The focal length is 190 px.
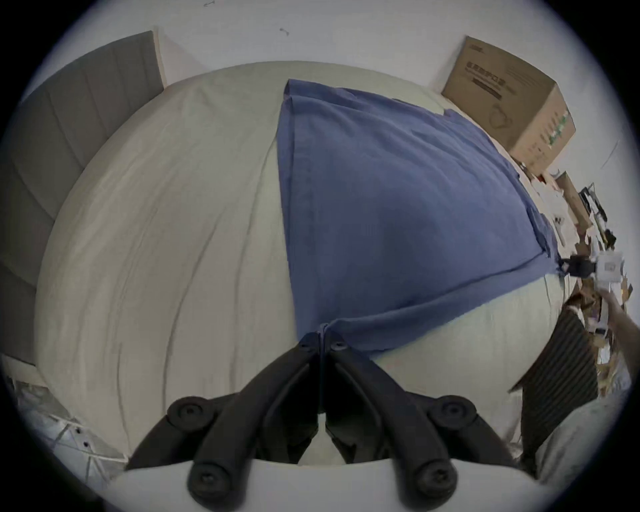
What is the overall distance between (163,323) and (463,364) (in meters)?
0.250

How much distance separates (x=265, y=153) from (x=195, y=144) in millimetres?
112

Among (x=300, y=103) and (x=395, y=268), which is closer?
(x=395, y=268)

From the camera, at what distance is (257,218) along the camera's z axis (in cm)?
14.7

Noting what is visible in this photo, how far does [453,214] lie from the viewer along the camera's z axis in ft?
0.555

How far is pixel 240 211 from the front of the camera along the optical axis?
148 mm

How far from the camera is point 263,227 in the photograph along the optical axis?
14.5cm

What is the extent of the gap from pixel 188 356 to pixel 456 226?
26.1 centimetres

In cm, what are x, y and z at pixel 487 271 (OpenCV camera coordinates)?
(18.5, 1.6, 15.6)

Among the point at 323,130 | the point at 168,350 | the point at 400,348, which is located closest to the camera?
the point at 168,350

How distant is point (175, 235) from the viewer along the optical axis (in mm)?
132

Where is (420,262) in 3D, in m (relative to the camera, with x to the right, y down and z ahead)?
(0.084, 0.005, 0.147)

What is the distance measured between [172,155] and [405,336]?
1.088 ft

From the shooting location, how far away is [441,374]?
118 mm

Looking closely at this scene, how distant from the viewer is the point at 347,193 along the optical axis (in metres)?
0.165

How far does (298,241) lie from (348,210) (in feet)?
0.171

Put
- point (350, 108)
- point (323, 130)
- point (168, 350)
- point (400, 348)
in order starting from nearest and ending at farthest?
point (168, 350) → point (400, 348) → point (323, 130) → point (350, 108)

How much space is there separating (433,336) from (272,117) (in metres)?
0.334

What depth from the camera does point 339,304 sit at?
0.131m

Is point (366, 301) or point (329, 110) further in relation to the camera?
point (329, 110)

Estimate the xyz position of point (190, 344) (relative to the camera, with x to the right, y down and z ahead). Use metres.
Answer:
(-0.088, 0.060, 0.100)

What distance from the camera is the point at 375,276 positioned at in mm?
142

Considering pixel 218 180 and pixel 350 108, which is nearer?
pixel 218 180
